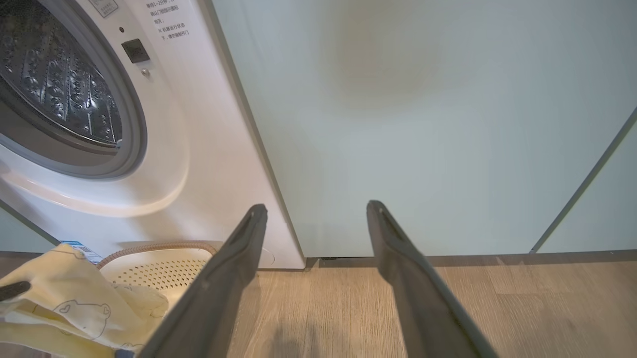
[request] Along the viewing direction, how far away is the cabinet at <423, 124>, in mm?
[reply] approximately 268 millimeters
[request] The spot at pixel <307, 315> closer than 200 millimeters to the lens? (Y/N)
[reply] N
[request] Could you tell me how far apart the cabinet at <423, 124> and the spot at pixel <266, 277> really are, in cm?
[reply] approximately 47.3 centimeters
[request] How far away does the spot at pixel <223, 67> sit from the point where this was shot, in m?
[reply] approximately 0.241 meters
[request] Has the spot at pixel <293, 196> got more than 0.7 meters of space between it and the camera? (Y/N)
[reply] N
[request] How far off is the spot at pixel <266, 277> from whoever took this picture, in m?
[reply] approximately 0.561 meters
